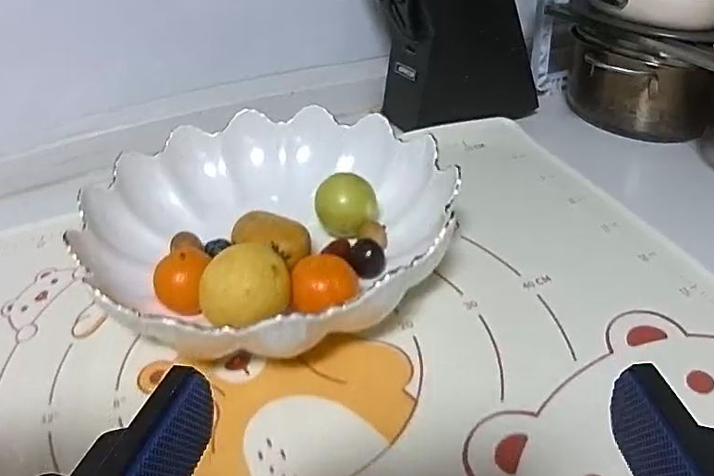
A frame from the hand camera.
is the green round fruit at (x=344, y=200) thinner than 10 cm across
(A) No
(B) Yes
(B) Yes
Which is nearer to the camera, would you say: the black knife block or the white scalloped bowl?
(A) the white scalloped bowl
(B) the black knife block
(A) the white scalloped bowl
Tell me the distance from the viewpoint to the green round fruit at (x=344, y=200).
(A) 42.4 cm
(B) 25.5 cm
(C) 15.3 cm
(D) 70.5 cm
(A) 42.4 cm
